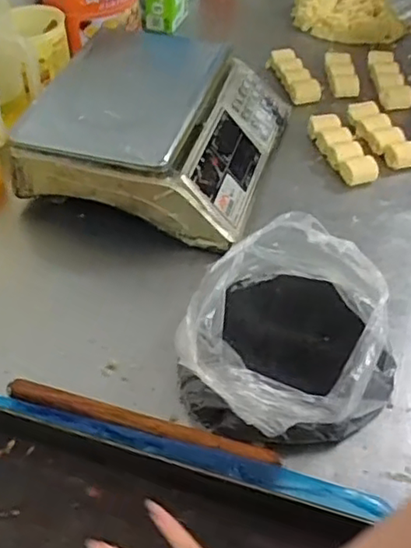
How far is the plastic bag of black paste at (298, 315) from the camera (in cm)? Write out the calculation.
Edge pixels: (285, 213), (285, 448)
Real span ≈ 25.2 cm
Apparent span = 448 - 213 = 235 px
Focal length ≈ 620 px
Distance = focal length · real span / apparent span = 620 · 25.2 / 235 = 66.5 cm
